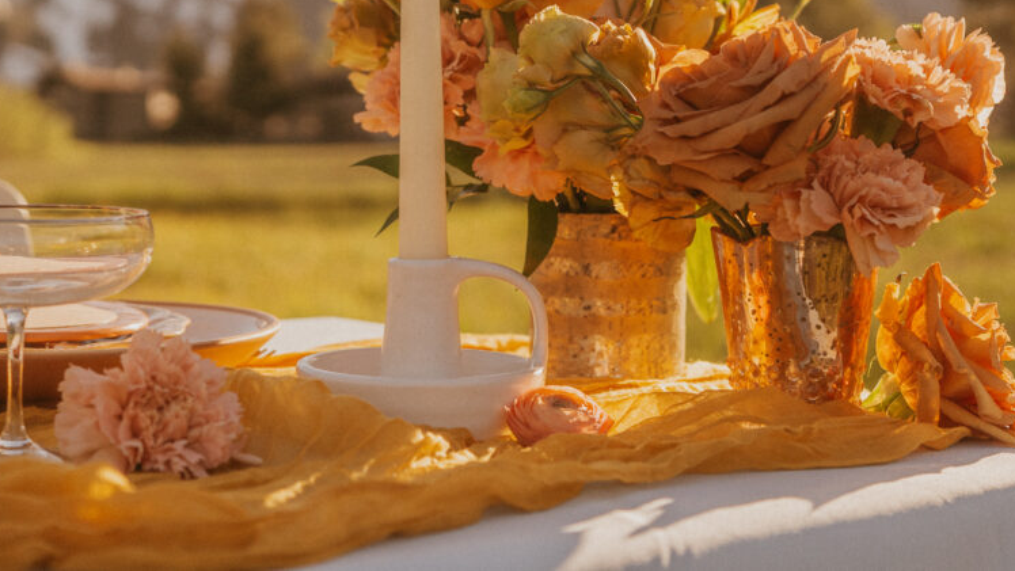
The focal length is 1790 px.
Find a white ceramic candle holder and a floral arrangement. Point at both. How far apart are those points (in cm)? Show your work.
White ceramic candle holder: pixel (436, 350), depth: about 81.6 cm
Floral arrangement: pixel (539, 3), depth: about 92.9 cm
Offset across the image: about 17.3 cm
Depth offset = 92.9 - 81.6 = 11.3 cm
Distance = sqrt(offset across the image^2 + depth offset^2) = sqrt(17.3^2 + 11.3^2) = 20.7 cm
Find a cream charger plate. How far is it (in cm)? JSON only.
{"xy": [49, 364], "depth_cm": 83.0}
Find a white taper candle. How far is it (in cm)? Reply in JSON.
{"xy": [421, 15], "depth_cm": 83.5}
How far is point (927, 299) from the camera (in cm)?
84.6
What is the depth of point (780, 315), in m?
0.870
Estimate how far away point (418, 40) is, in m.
0.833
